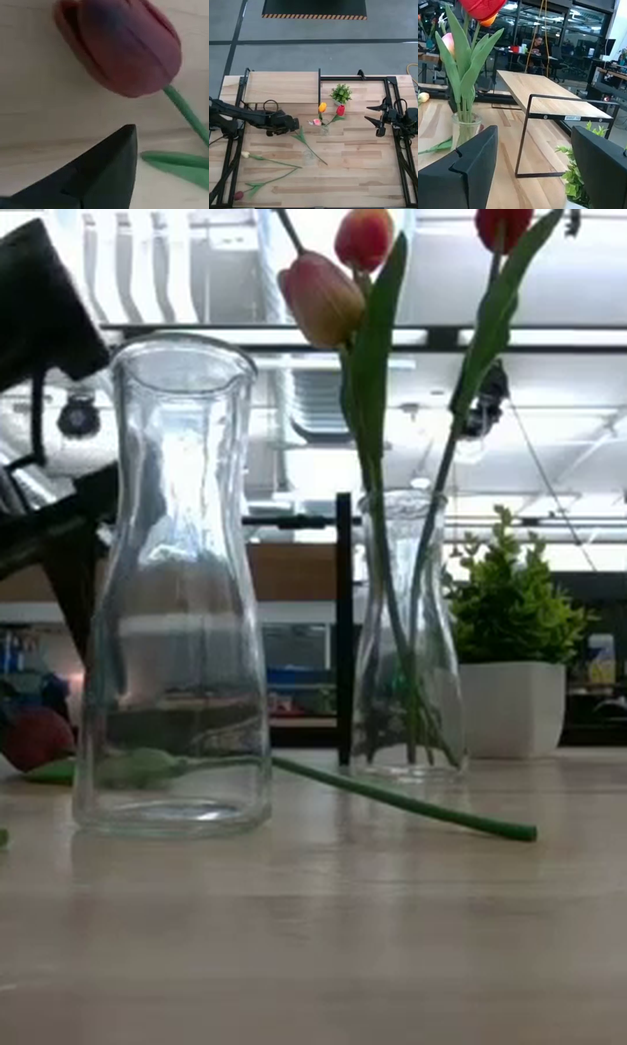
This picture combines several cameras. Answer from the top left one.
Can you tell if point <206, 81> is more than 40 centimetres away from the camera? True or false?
false
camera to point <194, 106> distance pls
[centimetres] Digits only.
18.5
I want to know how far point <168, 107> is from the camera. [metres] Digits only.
0.179
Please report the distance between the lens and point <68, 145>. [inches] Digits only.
6.5
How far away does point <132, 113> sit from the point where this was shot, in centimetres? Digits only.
17.2
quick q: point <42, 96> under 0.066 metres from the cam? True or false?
false
